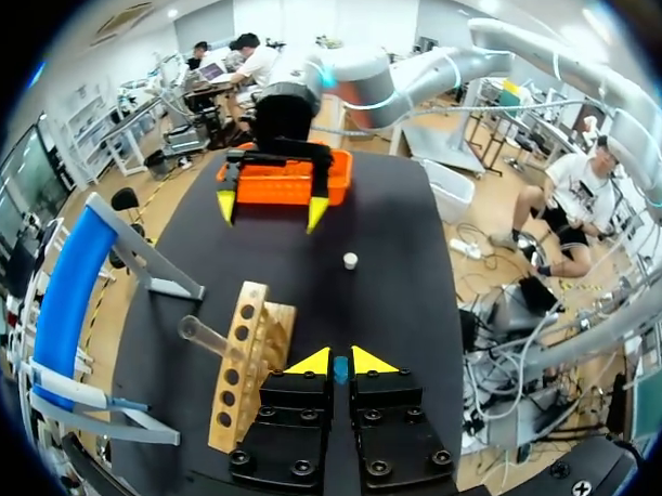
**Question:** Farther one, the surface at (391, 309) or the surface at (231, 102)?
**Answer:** The surface at (231, 102)

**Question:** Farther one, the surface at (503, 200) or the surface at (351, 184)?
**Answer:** The surface at (503, 200)

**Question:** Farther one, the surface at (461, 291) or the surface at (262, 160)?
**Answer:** The surface at (461, 291)

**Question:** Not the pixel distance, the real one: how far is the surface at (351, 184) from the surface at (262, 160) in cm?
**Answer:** Roughly 33 cm

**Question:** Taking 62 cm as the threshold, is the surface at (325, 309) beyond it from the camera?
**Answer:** No

